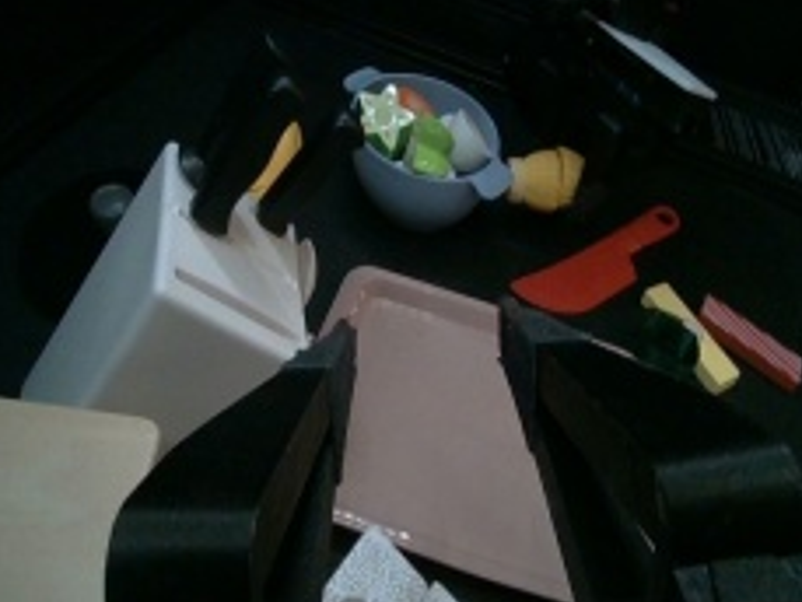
The camera is separated from the corn seen at (551,169) by 465 mm.
The longest measurement of the corn seen at (551,169) is around 55 mm.
